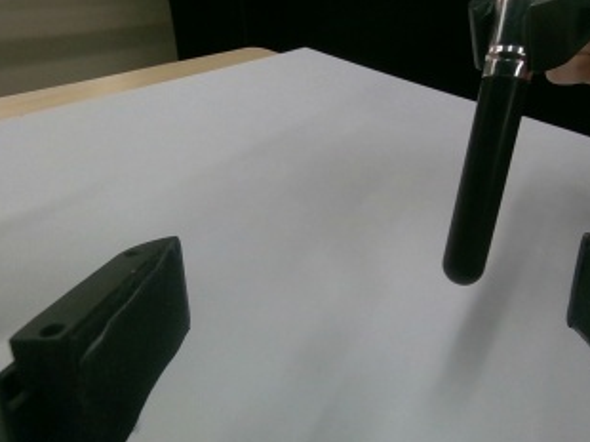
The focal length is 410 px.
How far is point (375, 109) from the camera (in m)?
0.466
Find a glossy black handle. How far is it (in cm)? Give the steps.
Position in the image: (503, 90)
Opposite edges: (459, 283), (506, 77)
Apparent span = √((506 − 459)² + (283 − 77)²) = 211 px
Actual span ≈ 7.5 cm
Distance from the camera = focal length × actual span ÷ apparent span = 410 × 7.5 ÷ 211 = 14.6 cm
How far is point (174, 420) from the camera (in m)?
0.168
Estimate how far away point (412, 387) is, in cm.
19.5
